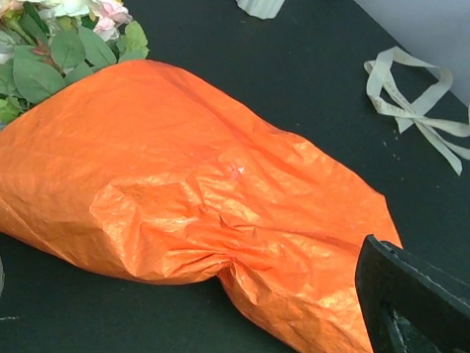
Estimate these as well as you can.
Increasing the gripper's distance from the orange paper near x=142, y=176 requires a lateral move to the right.
The gripper backs away from the bouquet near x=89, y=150 by moving to the right.
